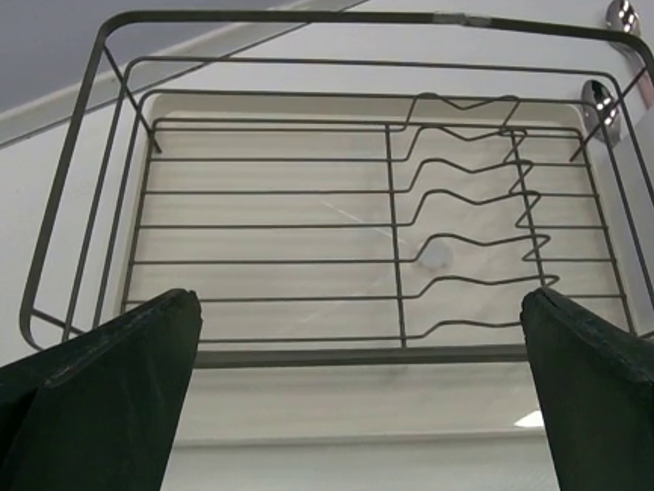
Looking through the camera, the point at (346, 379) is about 416 millimeters away.
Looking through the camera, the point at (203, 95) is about 505 millimeters away.
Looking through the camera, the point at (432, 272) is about 448 millimeters away.
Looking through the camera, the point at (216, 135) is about 500 millimeters away.
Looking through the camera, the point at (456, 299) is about 439 millimeters away.
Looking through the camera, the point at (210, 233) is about 454 millimeters away.
